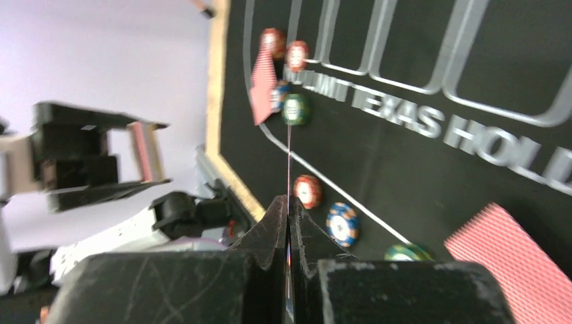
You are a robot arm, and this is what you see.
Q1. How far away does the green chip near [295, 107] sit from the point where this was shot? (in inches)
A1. About 14.5 inches.

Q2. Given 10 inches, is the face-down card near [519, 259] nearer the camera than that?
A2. Yes.

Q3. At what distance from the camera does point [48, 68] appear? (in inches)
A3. About 24.2 inches.

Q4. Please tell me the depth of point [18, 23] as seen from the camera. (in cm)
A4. About 56.3 centimeters.

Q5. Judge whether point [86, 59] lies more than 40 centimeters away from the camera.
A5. Yes.

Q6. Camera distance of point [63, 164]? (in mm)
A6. About 324 millimeters.

